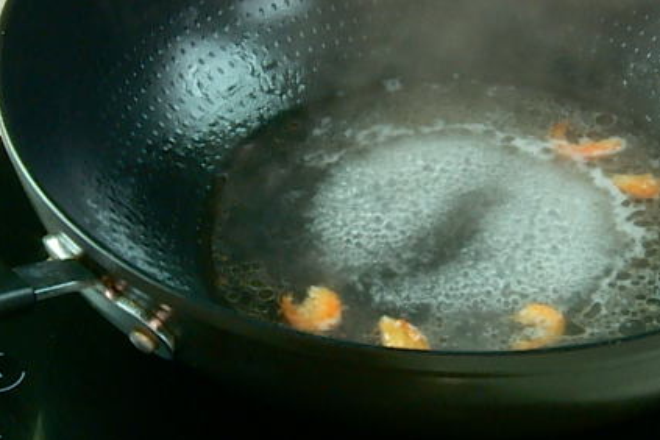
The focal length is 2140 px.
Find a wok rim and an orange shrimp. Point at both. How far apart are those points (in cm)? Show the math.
Wok rim: at (451, 354), depth: about 61.5 cm
Orange shrimp: at (582, 145), depth: about 81.8 cm
Offset in the image plane: about 8.0 cm
Depth offset = 81.8 - 61.5 = 20.3 cm
Total distance = sqrt(offset in the image plane^2 + depth offset^2) = sqrt(8.0^2 + 20.3^2) = 21.8 cm
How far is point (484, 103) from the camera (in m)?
0.839
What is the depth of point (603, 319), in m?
0.738
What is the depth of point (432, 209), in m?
0.786
